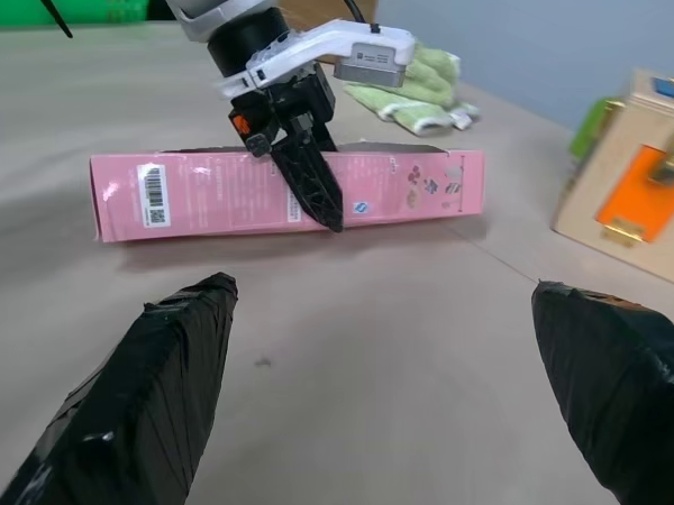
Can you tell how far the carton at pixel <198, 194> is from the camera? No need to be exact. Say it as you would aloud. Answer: Two hundred sixty-eight millimetres
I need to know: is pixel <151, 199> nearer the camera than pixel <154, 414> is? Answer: No
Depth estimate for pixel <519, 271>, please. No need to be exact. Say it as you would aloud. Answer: Three hundred twenty-two millimetres
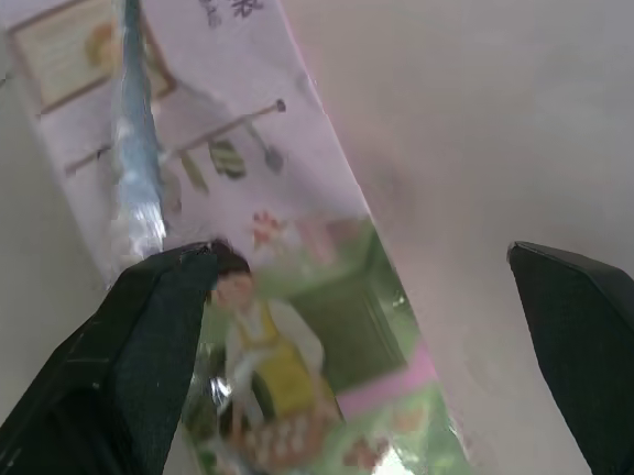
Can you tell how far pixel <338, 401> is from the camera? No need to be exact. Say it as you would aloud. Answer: One hundred four millimetres
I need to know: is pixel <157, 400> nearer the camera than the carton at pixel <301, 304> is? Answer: Yes
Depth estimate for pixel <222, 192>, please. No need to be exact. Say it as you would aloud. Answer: One hundred eight millimetres
